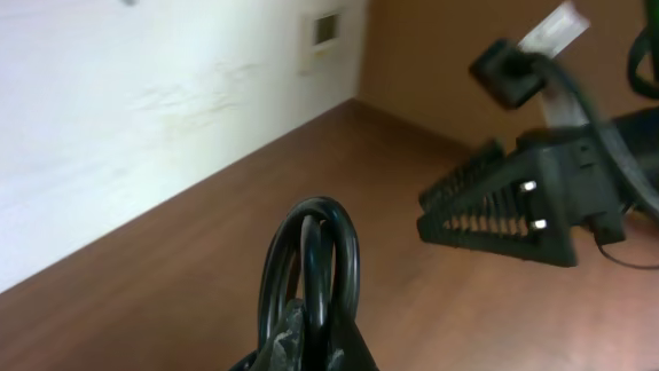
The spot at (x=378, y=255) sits 61 centimetres from the camera.
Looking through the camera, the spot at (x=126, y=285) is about 52 centimetres away.
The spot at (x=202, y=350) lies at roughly 46 centimetres from the camera.
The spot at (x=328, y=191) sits 72 centimetres from the camera.
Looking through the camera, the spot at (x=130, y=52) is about 49 centimetres away.
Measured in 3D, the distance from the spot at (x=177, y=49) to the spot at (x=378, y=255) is 44 centimetres.
